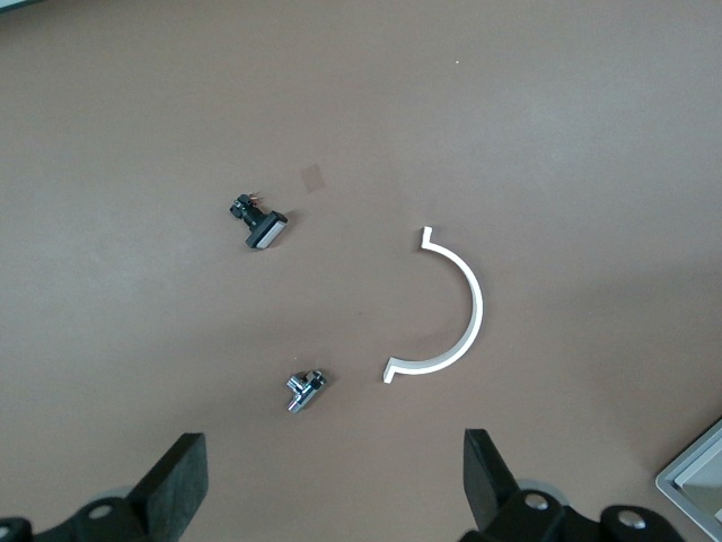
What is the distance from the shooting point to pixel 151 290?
55.1 cm

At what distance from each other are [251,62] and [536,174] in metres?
0.363

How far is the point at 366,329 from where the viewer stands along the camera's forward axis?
21.40 inches

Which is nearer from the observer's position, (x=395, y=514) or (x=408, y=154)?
(x=408, y=154)

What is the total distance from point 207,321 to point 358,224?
227 mm

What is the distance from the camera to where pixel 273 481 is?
0.572m

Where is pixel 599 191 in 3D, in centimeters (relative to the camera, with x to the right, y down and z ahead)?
(27.7, -10.0, 51.3)

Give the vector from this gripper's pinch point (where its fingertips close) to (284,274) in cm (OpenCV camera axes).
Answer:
(-8.8, -6.3, 37.7)

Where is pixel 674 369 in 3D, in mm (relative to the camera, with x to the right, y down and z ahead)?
(380, 115, 531)

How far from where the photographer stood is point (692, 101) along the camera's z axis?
1.629ft

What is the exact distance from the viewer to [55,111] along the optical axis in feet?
1.744

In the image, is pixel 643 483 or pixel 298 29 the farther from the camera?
pixel 643 483

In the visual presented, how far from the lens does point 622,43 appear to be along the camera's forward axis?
1.620ft

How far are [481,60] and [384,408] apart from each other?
0.434 meters

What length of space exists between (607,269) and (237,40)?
51.8 centimetres

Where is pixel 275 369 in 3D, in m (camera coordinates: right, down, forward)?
(-0.112, 0.119, 0.555)

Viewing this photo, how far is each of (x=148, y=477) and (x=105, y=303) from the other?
1.683 ft

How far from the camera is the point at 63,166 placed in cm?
53.8

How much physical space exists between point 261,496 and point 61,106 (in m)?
0.553

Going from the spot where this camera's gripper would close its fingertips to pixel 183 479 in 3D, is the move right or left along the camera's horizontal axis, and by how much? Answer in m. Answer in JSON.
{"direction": "left", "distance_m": 0.045}

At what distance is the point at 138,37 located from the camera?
51.8 centimetres

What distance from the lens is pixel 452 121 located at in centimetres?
51.2

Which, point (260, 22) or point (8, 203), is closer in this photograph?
point (260, 22)

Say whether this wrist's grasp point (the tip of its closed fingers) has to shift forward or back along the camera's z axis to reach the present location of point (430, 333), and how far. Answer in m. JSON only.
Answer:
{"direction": "forward", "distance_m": 0.376}

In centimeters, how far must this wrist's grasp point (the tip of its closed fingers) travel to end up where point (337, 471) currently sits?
44.6
